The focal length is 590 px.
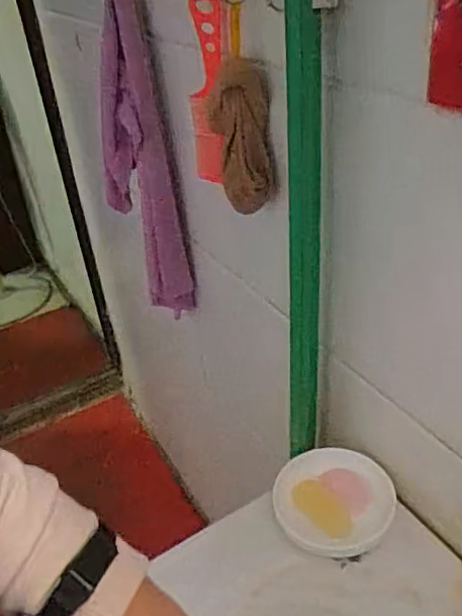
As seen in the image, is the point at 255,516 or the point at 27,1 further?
the point at 27,1

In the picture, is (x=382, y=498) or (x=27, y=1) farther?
(x=27, y=1)

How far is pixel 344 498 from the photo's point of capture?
64.7cm

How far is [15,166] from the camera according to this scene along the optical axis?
8.031 ft

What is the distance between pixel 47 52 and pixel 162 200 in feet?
2.595

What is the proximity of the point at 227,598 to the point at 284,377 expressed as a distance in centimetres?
129.0

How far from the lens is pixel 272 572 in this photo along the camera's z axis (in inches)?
23.93

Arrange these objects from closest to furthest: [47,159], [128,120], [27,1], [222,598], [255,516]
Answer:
[222,598] → [255,516] → [128,120] → [27,1] → [47,159]

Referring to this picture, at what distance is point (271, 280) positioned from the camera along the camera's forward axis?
0.955 meters

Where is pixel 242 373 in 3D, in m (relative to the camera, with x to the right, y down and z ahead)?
(0.034, 0.218, 1.962)

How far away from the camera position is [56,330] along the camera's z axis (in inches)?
101.77

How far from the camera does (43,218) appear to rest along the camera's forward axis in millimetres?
2481

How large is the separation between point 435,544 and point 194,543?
9.74 inches

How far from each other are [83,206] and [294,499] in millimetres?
1399

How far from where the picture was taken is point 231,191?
65.1cm

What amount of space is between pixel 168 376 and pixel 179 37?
4.411 ft

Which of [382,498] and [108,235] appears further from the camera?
[108,235]

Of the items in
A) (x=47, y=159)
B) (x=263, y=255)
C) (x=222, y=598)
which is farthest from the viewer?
(x=47, y=159)

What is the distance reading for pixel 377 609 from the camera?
56.7cm

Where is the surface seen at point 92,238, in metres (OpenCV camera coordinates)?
(-0.447, -0.224, 1.876)

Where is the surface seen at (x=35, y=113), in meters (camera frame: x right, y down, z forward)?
(-0.771, -0.765, 2.293)

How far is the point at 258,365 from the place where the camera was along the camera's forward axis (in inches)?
75.18

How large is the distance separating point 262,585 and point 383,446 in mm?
201
